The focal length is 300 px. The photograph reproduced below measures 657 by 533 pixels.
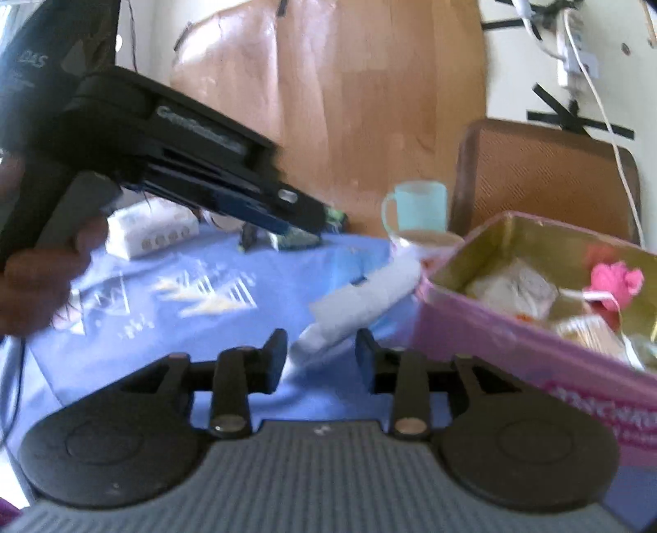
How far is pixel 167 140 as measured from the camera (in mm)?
84

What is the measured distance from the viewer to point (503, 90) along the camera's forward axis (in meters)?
0.390

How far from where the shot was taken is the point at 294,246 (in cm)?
45.4

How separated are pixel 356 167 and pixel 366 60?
0.703 ft

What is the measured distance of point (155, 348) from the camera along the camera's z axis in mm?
221

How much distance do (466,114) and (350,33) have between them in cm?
26.7

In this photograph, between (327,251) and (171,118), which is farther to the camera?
(327,251)

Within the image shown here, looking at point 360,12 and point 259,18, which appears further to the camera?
point 259,18

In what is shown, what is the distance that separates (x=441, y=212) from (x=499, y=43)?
33.9 cm

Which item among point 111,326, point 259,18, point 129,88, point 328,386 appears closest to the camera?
point 129,88

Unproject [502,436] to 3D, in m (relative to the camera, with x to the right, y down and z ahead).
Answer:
(0.037, 0.035, 0.047)

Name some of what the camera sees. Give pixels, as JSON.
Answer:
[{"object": "white tube", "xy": [361, 301]}]

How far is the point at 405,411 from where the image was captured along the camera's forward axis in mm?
62

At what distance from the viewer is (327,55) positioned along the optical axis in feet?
1.640

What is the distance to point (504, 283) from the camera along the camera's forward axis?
28.3 cm

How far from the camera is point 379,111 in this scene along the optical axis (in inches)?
19.76

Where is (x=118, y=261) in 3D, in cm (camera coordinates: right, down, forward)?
(-30.9, -0.2, 39.3)

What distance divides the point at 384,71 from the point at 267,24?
1.003ft
